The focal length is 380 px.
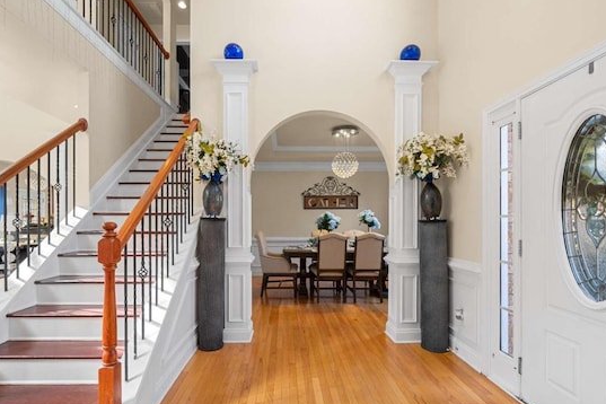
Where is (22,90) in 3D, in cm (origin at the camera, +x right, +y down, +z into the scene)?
(-255, -101, 342)

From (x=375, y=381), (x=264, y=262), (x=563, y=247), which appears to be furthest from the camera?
(x=264, y=262)

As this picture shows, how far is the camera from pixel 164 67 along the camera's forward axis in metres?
6.83

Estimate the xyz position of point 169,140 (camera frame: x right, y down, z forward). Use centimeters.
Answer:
(-199, -91, 568)

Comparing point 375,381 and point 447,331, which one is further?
point 447,331

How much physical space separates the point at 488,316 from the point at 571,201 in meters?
1.20

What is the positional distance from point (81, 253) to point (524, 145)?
366cm

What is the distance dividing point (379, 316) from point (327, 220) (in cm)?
228

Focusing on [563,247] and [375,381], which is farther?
[375,381]

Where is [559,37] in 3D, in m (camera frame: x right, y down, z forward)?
(1.53, -0.98, 2.42)

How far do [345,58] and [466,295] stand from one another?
8.43 feet

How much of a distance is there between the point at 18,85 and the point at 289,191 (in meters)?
6.10

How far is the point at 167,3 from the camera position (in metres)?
6.71

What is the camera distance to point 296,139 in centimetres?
778

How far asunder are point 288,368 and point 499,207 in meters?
2.12

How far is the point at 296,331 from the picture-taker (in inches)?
167

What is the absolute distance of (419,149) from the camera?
360 centimetres

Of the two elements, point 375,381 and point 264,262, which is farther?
point 264,262

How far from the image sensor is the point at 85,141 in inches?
151

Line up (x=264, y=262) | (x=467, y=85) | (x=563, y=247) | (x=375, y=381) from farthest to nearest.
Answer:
(x=264, y=262)
(x=467, y=85)
(x=375, y=381)
(x=563, y=247)

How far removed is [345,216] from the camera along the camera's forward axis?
9069 mm

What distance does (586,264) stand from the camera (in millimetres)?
2181

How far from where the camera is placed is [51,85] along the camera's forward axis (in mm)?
3724
